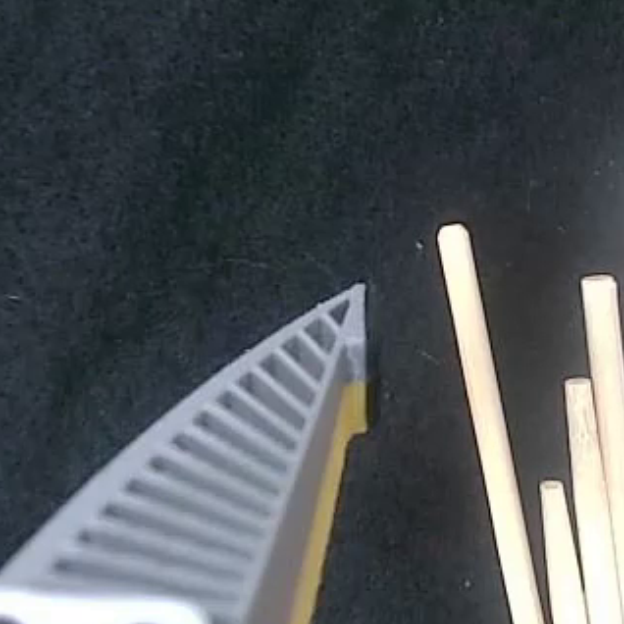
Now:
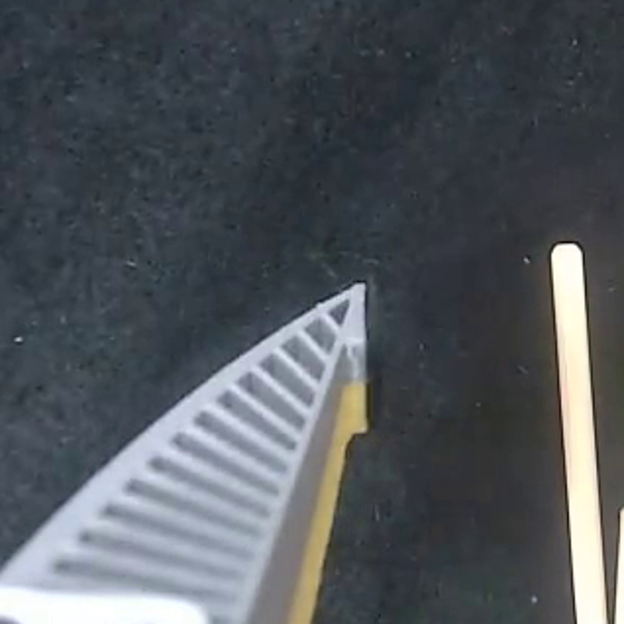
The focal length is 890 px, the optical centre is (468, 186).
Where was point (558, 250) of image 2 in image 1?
[444, 232]
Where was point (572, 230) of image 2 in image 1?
[456, 210]
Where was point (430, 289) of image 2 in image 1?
[322, 287]
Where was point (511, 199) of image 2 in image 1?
[393, 186]
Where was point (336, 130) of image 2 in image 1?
[207, 138]
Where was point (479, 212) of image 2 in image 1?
[363, 204]
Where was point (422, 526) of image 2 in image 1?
[341, 526]
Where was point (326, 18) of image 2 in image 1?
[184, 26]
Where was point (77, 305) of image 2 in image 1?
out of view
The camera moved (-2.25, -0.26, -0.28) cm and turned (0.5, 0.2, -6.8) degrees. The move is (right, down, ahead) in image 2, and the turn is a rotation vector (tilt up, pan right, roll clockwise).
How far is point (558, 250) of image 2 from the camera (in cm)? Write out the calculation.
Match in image 1: (444, 232)
Lens distortion: small
With the camera's turn undone = (444, 232) rotated by (-0.5, -0.2, 6.8) degrees = (435, 236)
Parallax in x = 435 - 558 = -123 px
Pixels from centre = 435 - 468 = -33 px
Depth = (focal length × move right - pixels from centre × move ahead) / parallax = (890 × (-2.25) - (-33) × (-0.28)) / (-123) = (-2002.5 - 9.24) / (-123) = -2011.74 / (-123) = 16.4 cm
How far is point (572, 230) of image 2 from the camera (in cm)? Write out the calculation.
Match in image 1: (456, 210)
Lens distortion: small
With the camera's turn undone = (456, 210) rotated by (-0.5, -0.2, 6.8) degrees = (450, 216)
Parallax in x = 450 - 572 = -122 px
Pixels from centre = 450 - 468 = -18 px
Depth = (focal length × move right - pixels from centre × move ahead) / parallax = (890 × (-2.25) - (-18) × (-0.28)) / (-122) = (-2002.5 - 5.04) / (-122) = -2007.54 / (-122) = 16.5 cm
